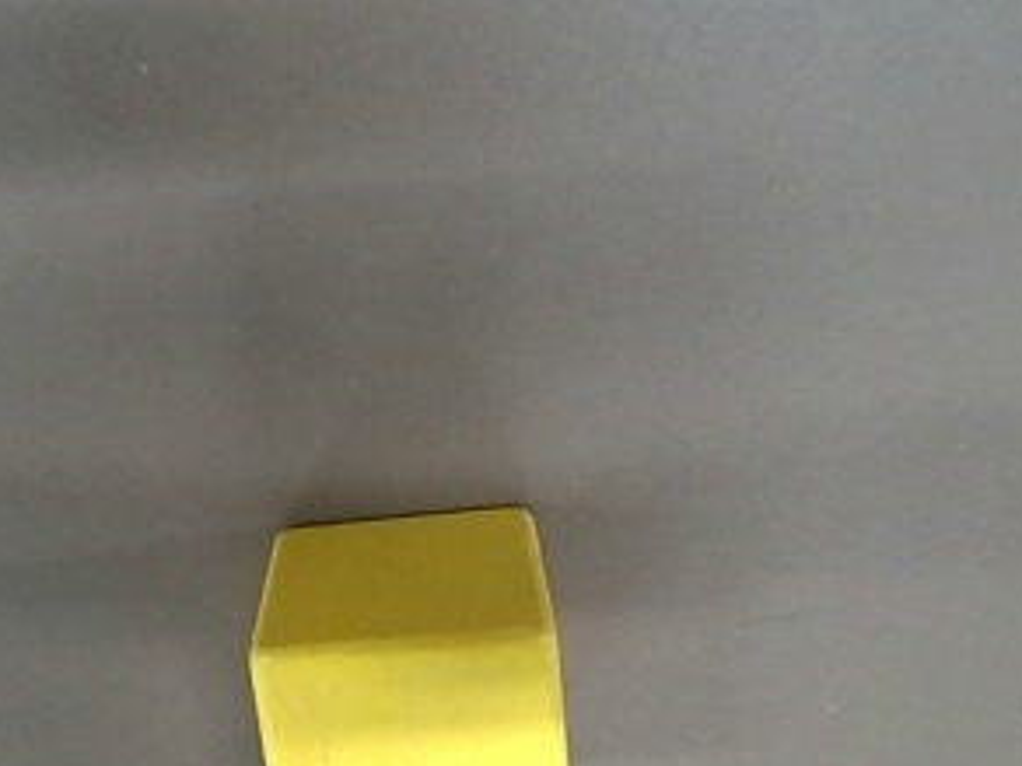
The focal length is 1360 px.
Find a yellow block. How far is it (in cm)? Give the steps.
Pixel: (414, 704)
Opposite edges: (258, 722), (565, 694)
Size in the image = √((565 - 258)² + (722 - 694)²) = 308 px
True size ≈ 5.0 cm
Distance = focal length · true size / size in the image = 1360 · 5.0 / 308 = 22.1 cm
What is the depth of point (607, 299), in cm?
24.6
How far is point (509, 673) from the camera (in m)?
0.22
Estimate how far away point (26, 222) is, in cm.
24.5
